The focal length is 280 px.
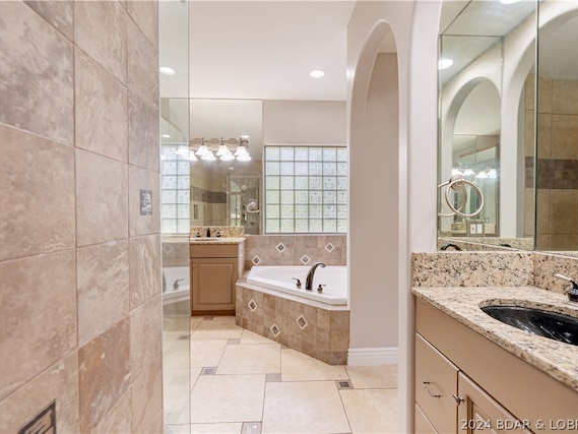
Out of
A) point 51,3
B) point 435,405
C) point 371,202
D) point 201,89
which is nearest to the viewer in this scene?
point 51,3

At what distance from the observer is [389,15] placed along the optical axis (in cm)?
155

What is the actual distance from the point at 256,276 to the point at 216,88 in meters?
2.45

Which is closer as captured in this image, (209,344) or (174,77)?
(174,77)

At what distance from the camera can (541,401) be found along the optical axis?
0.64 metres

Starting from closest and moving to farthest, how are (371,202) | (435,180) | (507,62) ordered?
(435,180)
(507,62)
(371,202)

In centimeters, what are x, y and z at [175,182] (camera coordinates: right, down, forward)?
(-54, -16, 134)

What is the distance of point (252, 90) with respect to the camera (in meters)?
3.72

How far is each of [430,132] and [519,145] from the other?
64cm

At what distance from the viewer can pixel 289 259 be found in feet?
13.1

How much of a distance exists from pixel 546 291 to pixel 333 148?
3231 millimetres

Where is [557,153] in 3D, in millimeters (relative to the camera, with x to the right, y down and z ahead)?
(1271, -298, 1321)

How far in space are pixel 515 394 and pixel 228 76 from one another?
3.58m

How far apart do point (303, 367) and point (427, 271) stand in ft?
4.90

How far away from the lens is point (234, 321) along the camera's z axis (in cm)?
334

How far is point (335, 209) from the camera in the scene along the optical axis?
4130mm

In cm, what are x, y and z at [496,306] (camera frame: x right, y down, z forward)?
(79, 34, 107)

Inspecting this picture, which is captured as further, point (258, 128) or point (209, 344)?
point (258, 128)

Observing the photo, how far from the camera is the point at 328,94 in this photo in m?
3.76

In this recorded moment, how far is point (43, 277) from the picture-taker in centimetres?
57

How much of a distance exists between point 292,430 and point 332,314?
875mm

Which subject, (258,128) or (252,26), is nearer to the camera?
(252,26)

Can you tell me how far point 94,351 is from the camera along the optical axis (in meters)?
0.73
